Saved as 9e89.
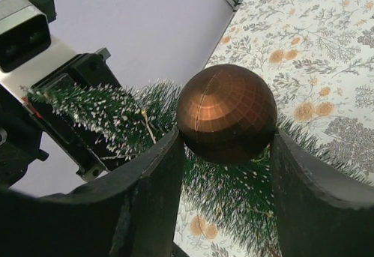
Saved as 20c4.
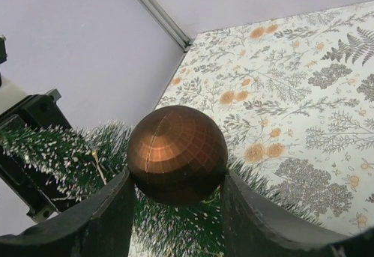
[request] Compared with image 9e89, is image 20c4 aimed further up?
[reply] yes
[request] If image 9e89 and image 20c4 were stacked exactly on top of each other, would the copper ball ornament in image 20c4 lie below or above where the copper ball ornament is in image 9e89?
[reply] below
